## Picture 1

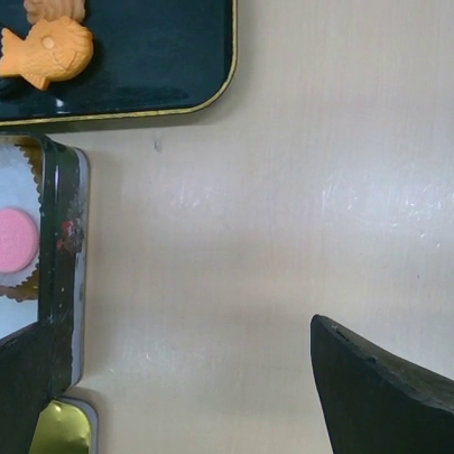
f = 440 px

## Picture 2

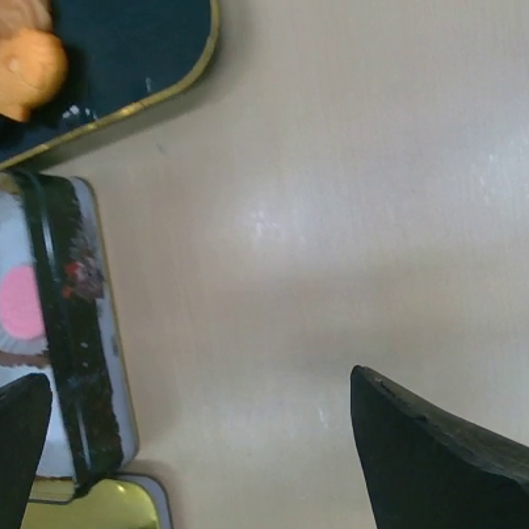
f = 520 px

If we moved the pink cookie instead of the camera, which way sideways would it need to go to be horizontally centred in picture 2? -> right
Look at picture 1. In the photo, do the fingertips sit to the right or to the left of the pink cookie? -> right
